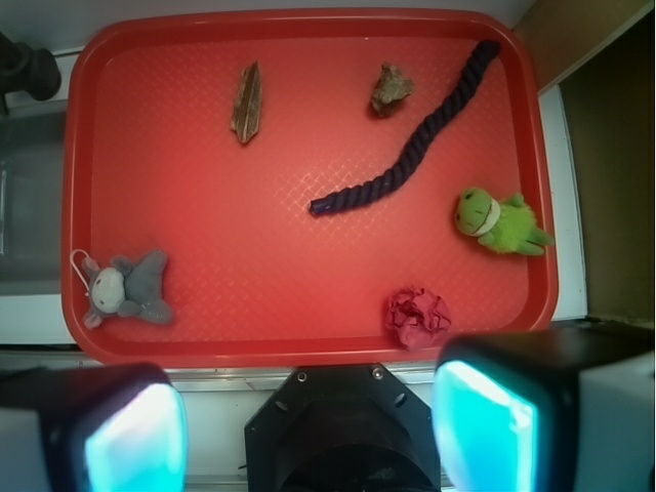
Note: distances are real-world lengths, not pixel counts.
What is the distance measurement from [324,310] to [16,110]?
13.19 inches

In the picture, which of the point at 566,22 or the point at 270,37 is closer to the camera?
the point at 566,22

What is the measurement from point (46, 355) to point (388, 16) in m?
0.416

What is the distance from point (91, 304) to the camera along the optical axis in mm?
259

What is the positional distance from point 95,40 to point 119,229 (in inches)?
6.72

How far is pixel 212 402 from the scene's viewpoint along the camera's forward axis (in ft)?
0.880

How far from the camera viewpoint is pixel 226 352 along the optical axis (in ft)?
0.856

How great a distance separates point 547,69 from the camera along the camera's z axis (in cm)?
26.1

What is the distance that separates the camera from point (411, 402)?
0.250 metres

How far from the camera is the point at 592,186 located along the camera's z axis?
0.905ft

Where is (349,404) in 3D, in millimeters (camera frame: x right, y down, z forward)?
(27, 110, 240)

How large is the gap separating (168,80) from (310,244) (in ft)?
0.625

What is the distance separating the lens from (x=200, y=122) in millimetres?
285

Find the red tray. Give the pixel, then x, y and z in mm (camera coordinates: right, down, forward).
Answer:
[205, 205], at (-88, -38, 279)

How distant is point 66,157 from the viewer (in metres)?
0.267

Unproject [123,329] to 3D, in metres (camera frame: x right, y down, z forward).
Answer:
(-0.153, 0.064, 0.269)

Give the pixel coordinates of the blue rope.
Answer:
[423,138]
